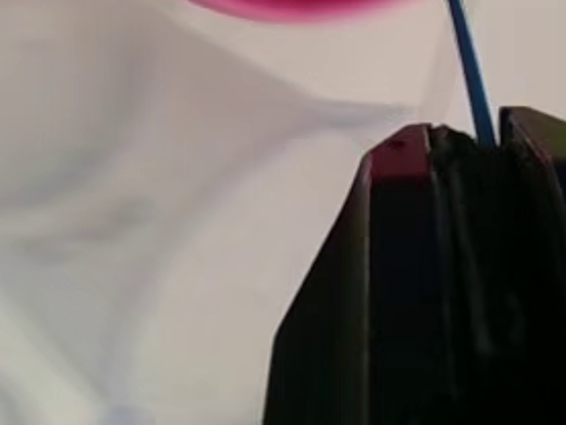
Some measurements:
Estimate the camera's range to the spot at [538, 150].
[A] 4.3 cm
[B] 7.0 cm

B

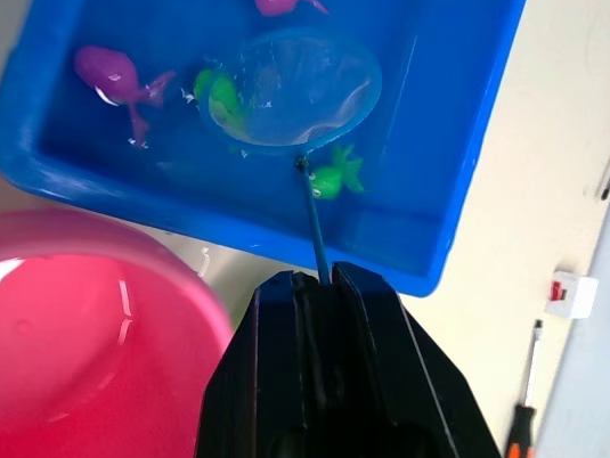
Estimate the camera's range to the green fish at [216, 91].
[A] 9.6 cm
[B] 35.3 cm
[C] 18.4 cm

C

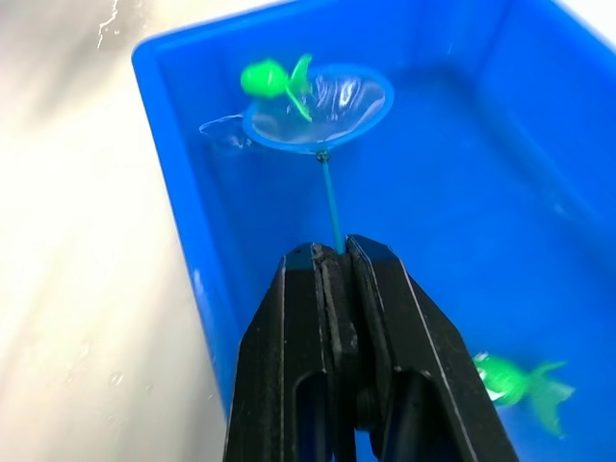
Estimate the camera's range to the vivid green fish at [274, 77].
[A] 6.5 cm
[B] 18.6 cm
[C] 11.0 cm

B

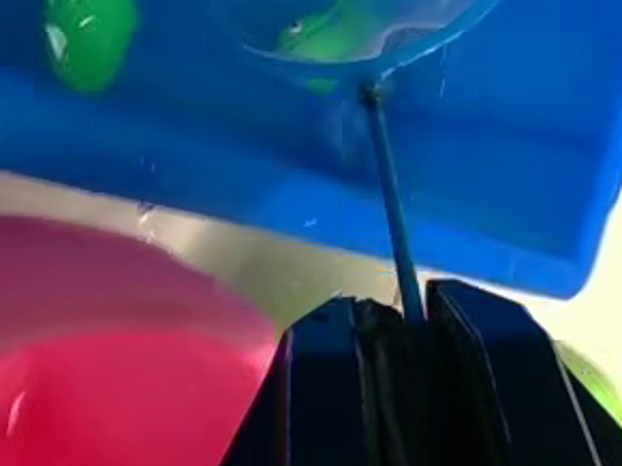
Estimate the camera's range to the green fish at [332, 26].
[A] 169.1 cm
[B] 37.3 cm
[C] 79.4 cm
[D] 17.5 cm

D

